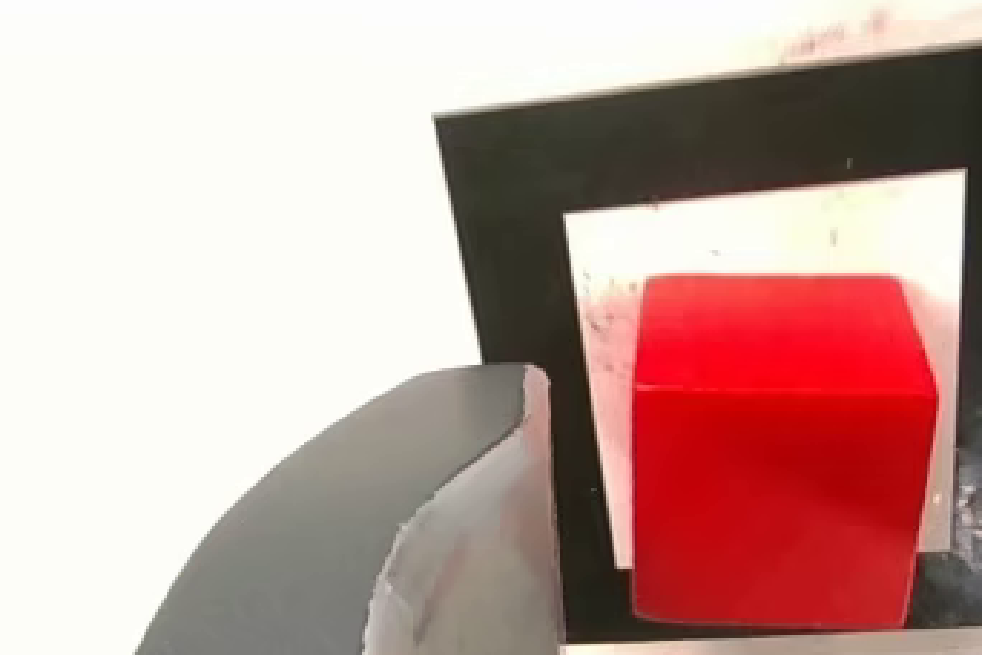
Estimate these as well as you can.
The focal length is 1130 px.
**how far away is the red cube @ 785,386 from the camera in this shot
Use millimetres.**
145 millimetres

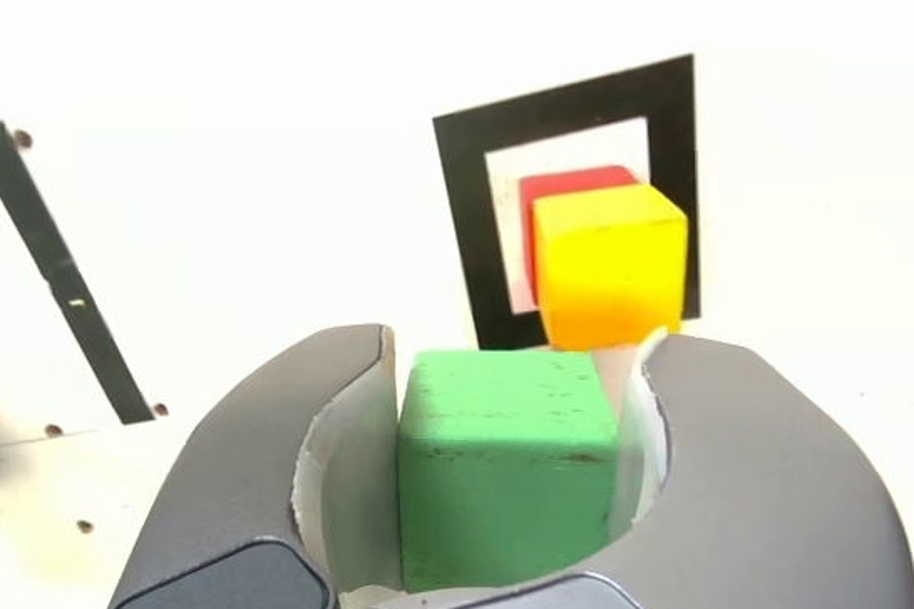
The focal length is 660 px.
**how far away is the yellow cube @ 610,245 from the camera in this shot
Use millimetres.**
192 millimetres

